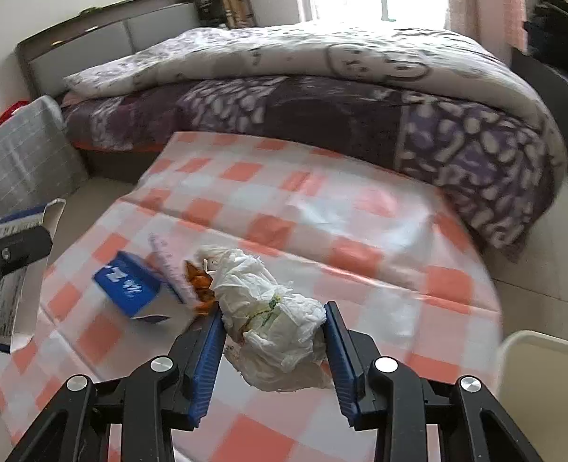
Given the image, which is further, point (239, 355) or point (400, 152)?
point (400, 152)

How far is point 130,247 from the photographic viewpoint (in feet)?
1.277

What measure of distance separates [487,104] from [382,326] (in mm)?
433

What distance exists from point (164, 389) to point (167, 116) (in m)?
0.748

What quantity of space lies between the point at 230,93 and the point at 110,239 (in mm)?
404

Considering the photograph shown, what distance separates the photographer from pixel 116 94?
902 millimetres

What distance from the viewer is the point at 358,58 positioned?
0.482 metres

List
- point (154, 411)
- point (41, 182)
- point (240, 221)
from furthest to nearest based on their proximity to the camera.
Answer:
point (41, 182) > point (240, 221) > point (154, 411)

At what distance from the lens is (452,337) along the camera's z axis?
0.761 feet

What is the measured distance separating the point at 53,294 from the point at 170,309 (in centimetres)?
24.9

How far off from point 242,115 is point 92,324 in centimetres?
47.8

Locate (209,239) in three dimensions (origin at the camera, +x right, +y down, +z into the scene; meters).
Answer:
(-0.098, 0.012, 0.376)

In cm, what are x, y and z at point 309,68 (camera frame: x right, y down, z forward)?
(5.5, -34.0, 53.8)

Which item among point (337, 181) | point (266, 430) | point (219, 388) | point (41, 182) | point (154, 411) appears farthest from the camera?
point (41, 182)

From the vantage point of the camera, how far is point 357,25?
117.7 cm

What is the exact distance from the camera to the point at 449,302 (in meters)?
0.260

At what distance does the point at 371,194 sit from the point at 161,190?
34.7cm

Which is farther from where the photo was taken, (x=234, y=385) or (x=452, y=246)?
(x=452, y=246)

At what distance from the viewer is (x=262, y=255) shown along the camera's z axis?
344 millimetres

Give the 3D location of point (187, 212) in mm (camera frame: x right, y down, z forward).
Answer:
(-145, -28, 419)

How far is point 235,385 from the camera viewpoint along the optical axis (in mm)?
236

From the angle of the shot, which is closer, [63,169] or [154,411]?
[154,411]

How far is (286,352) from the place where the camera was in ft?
0.324
